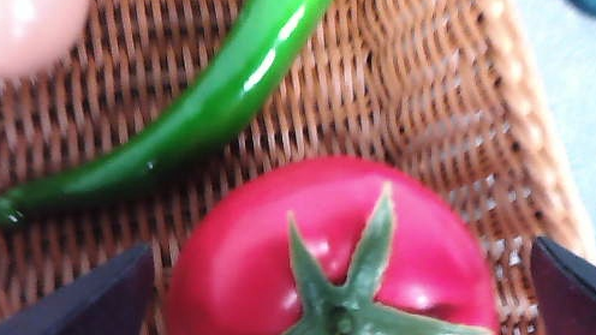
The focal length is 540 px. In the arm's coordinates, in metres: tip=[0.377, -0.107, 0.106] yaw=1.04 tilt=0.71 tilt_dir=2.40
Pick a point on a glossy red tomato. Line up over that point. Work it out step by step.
Glossy red tomato: at (333, 297)
Spot straight below the gripper: (348, 255)
Gap right in the picture ≈ -0.003 m
Gap up in the picture ≈ -0.009 m
Picture right, in the arm's axes = (cos(yaw), sin(yaw)) = (cos(1.04), sin(1.04)) = (0.506, 0.862)
Picture up, in the arm's axes = (-sin(yaw), cos(yaw)) = (-0.862, 0.506)
Move = gap right * picture right + gap up * picture up = -0.003 * (0.506, 0.862) + (-0.009) * (-0.862, 0.506) = (0.006, -0.007) m
Target = tip + move = (0.377, -0.107) + (0.006, -0.007) = (0.383, -0.114) m
Distance to move = sqrt(0.006^2 + (-0.007)^2) = 0.009 m
Lined up already (within 0.02 m)? 0.009 < 0.02, so yes
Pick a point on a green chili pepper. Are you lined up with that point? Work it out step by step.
Green chili pepper: at (228, 65)
Spot straight below the gripper: (348, 255)
Gap right in the picture ≈ -0.032 m
Gap up in the picture ≈ 0.064 m
Picture right, in the arm's axes = (cos(yaw), sin(yaw)) = (cos(1.04), sin(1.04)) = (0.506, 0.862)
Picture up, in the arm's axes = (-sin(yaw), cos(yaw)) = (-0.862, 0.506)
Move = gap right * picture right + gap up * picture up = -0.032 * (0.506, 0.862) + 0.064 * (-0.862, 0.506) = (-0.071, 0.005) m
Target = tip + move = (0.377, -0.107) + (-0.071, 0.005) = (0.306, -0.102) m
Distance to move = sqrt((-0.071)^2 + 0.005^2) = 0.071 m
Lined up (within 0.02 m)? 0.071 >= 0.02, so no
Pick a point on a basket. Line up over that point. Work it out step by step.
Basket: at (456, 65)
Spot straight below the gripper: (348, 255)
Gap right in the picture ≈ 0.042 m
Gap up in the picture ≈ 0.065 m
Picture right, in the arm's axes = (cos(yaw), sin(yaw)) = (cos(1.04), sin(1.04)) = (0.506, 0.862)
Picture up, in the arm's axes = (-sin(yaw), cos(yaw)) = (-0.862, 0.506)
Move = gap right * picture right + gap up * picture up = 0.042 * (0.506, 0.862) + 0.065 * (-0.862, 0.506) = (-0.035, 0.069) m
Target = tip + move = (0.377, -0.107) + (-0.035, 0.069) = (0.342, -0.038) m
Distance to move = sqrt((-0.035)^2 + 0.069^2) = 0.077 m
Lined up already (within 0.02 m)? 0.077 >= 0.02, so no
